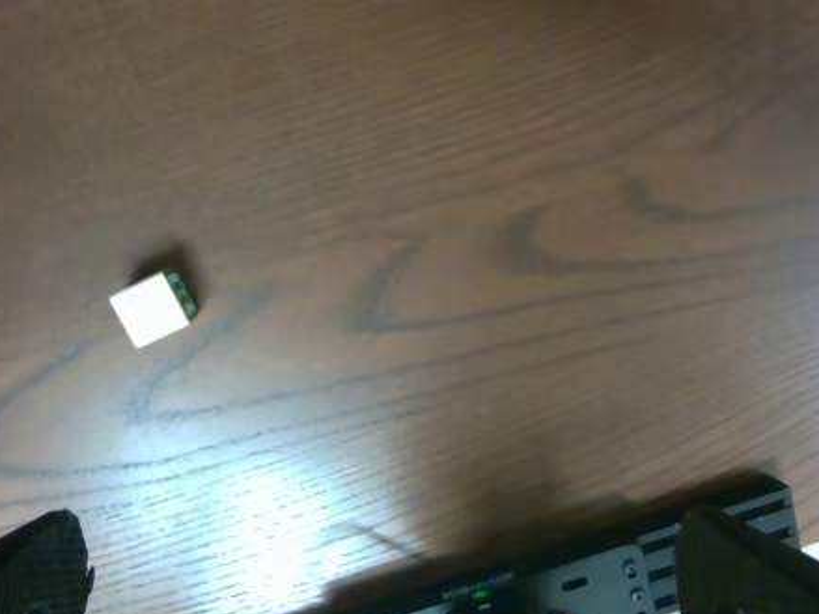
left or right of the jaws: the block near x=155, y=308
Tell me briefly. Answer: Hmm, left.
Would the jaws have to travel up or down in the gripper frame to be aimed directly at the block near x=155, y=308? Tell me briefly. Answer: It's down.
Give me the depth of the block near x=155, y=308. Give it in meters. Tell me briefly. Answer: Close to 0.308 metres.
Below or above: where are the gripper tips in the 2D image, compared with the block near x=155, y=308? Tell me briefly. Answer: The gripper tips appear below the block near x=155, y=308 in the 2D image.
